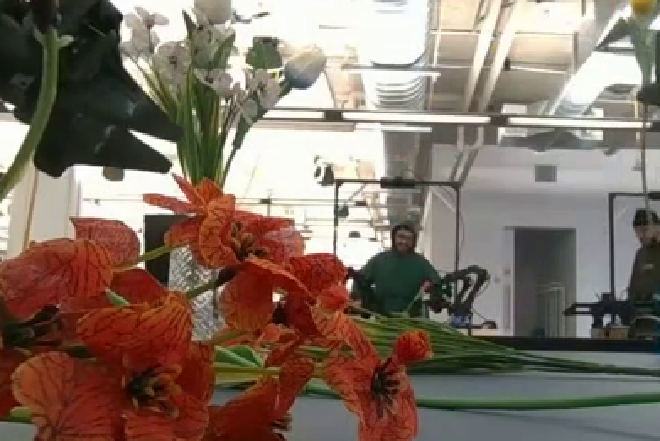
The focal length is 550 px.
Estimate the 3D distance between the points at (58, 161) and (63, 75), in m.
0.11
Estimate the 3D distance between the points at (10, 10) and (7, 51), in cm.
4.0
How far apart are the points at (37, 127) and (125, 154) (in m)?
0.07
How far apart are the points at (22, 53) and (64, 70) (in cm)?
3.0
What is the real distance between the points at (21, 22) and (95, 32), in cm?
5.7
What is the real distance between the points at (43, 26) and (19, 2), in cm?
9.7
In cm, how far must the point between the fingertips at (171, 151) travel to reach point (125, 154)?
4.1
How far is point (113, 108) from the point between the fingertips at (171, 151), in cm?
5.9
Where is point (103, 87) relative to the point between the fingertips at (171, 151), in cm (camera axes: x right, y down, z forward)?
-2.5, -3.4, -5.0
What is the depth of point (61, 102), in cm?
36.7
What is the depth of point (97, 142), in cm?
43.7
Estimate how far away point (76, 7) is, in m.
0.34
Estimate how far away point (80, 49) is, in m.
0.36
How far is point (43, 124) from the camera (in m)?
0.44
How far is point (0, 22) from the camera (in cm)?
37.2
